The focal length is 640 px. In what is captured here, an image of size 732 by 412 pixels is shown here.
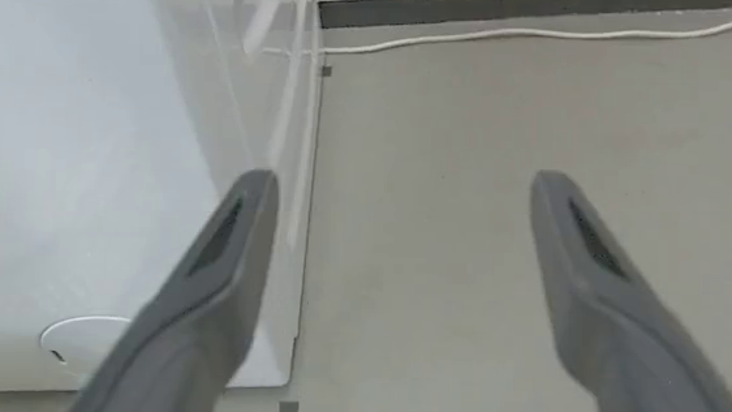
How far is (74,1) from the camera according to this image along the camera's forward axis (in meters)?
0.278

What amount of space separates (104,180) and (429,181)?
16.57 inches

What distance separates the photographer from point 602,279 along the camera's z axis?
9.7 centimetres

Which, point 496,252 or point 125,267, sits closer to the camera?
point 125,267

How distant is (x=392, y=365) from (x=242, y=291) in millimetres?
498

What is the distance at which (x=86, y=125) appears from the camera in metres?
0.327

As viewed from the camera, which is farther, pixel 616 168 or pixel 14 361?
pixel 616 168

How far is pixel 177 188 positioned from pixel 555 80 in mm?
595

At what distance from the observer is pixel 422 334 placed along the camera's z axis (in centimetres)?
59.5

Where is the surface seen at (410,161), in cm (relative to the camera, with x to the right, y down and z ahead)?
(5.4, -5.4, 74.1)

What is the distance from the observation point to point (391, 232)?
674 mm

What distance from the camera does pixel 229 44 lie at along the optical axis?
39.5 centimetres

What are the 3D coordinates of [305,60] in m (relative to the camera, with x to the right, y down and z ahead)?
(-0.066, -0.165, 0.726)

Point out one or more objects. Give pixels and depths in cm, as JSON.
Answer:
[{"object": "washing machine", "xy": [12, 16], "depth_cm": 28.3}]

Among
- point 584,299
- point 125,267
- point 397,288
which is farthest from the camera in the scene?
point 397,288

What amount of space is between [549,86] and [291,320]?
0.463 m

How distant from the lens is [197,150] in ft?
1.116

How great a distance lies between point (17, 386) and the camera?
52.8cm
